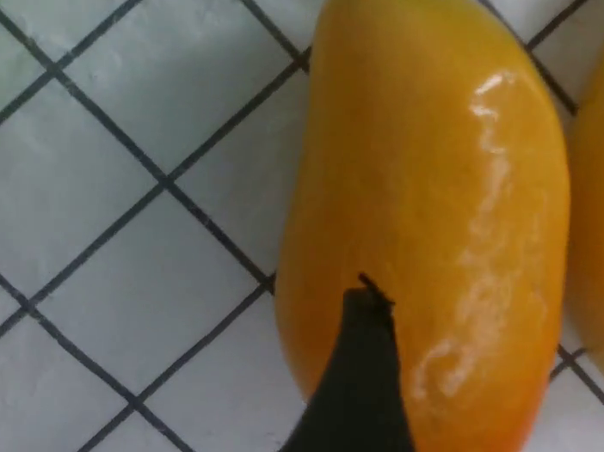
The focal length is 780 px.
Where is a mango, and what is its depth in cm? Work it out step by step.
Position in the image: (426, 177)
Edges: (293, 194), (567, 236)
Span in the image = √((567 - 293)² + (236 - 194)²) = 277 px
Actual span ≈ 6.1 cm
Depth = focal length × actual span / span in the image = 780 × 6.1 / 277 = 17.2 cm
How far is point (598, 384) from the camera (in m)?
0.232
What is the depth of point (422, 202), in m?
0.157
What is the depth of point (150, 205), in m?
0.203
